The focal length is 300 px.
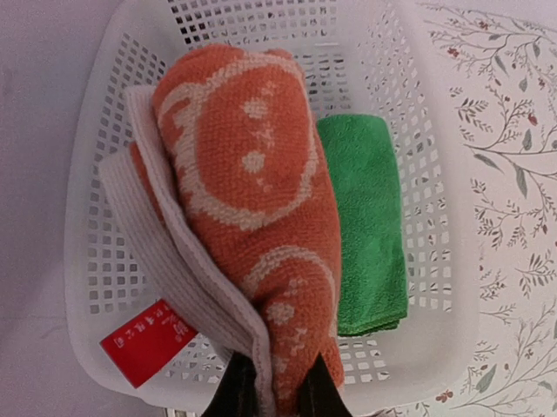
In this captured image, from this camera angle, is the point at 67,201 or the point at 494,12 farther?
the point at 494,12

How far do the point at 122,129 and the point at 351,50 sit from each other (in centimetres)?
23.4

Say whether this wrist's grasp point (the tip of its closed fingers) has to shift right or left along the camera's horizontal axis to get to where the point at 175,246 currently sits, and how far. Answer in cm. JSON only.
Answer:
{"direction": "left", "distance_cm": 3.1}

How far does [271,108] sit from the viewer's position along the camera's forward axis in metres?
0.080

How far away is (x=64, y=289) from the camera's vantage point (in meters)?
0.161

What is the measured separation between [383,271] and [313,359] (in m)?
0.122

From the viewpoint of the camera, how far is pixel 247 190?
78 mm

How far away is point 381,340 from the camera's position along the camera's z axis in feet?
0.588

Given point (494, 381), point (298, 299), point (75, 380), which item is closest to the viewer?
point (298, 299)

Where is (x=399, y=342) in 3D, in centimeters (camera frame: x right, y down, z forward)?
(8.0, 9.0, 16.7)

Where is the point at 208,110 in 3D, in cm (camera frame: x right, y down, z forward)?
(-1.9, -2.6, 7.8)

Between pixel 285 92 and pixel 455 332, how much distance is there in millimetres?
155

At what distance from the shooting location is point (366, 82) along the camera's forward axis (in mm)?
256

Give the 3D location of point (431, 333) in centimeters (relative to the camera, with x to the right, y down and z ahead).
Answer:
(9.4, 7.9, 15.3)

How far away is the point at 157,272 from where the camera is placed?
0.087 m

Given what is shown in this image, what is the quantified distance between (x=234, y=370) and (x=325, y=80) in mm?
283

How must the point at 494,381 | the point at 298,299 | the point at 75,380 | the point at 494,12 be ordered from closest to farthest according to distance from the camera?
the point at 298,299 → the point at 75,380 → the point at 494,381 → the point at 494,12

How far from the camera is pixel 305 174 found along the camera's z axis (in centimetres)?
8.4

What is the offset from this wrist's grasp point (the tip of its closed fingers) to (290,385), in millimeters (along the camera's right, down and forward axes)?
(3, -6, -28)

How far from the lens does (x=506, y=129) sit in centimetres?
25.6

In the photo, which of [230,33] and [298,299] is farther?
[230,33]

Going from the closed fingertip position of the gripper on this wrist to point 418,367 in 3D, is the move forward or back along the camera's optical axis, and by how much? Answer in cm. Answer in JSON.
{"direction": "forward", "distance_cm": 4.9}

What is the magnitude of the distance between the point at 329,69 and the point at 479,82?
0.592 feet

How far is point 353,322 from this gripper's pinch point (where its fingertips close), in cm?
9.4

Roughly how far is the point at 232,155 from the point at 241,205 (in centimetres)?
1.3

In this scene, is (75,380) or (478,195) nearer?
(75,380)

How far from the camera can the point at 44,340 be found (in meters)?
0.146
